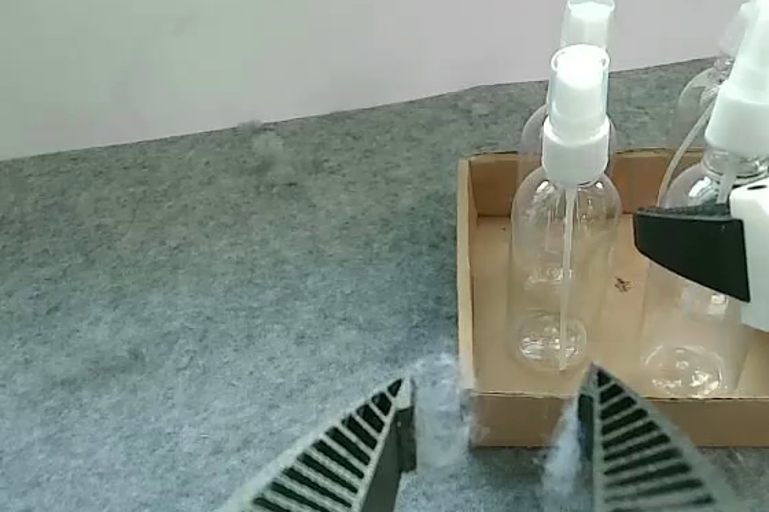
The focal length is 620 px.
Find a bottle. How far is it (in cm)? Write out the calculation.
Position in the image: (566, 203)
Edge pixels: (514, 199), (618, 217)
Size in pixels = √((618 - 514)² + (217 - 199)²) = 106 px
True size ≈ 3.9 cm
Depth = focal length × true size / size in pixels = 620 × 3.9 / 106 = 22.8 cm
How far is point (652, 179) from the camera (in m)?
0.337
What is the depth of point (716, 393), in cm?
26.5
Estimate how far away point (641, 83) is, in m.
0.452
